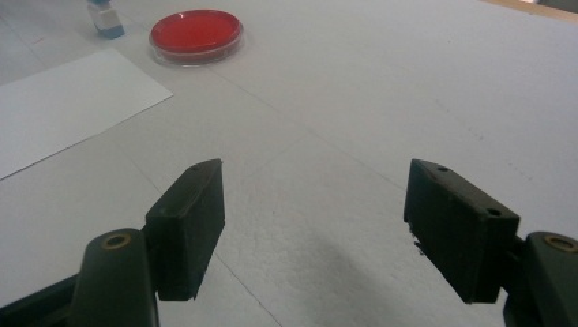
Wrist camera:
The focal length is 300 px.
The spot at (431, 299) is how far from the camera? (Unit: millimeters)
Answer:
122 millimeters
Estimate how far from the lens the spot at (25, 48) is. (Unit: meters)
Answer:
0.262 meters
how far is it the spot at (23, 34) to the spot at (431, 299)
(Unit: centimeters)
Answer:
38.9 centimeters
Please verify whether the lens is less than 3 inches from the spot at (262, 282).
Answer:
no
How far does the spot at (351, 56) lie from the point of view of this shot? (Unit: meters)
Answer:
0.250 meters
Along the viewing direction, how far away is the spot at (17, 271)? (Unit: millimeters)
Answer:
129 millimeters
